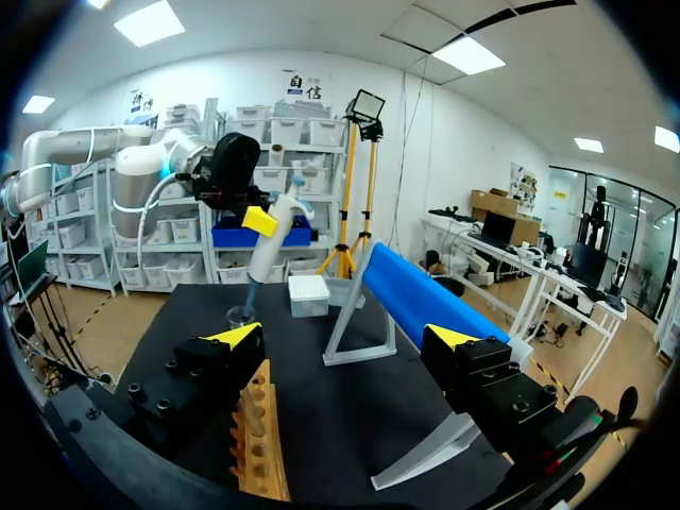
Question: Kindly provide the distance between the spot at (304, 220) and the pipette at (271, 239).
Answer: 1.97 metres

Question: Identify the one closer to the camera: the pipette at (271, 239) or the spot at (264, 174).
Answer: the pipette at (271, 239)

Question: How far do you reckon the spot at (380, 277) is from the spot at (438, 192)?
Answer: 2.82 metres

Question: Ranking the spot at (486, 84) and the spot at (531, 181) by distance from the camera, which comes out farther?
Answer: the spot at (531, 181)

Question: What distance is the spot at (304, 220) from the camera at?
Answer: 2.18 metres

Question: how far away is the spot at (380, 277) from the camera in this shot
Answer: 0.32 metres

